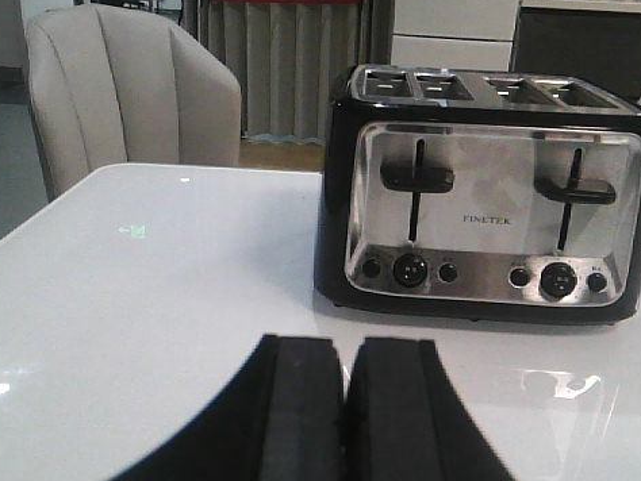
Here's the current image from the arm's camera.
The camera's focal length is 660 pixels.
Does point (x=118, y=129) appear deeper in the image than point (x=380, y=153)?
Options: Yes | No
Yes
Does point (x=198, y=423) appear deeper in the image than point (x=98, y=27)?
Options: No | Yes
No
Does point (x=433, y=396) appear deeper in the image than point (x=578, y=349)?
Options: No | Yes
No
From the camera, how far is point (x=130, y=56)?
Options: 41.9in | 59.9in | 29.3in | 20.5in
59.9in
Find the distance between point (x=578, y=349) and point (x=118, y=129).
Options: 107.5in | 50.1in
50.1in
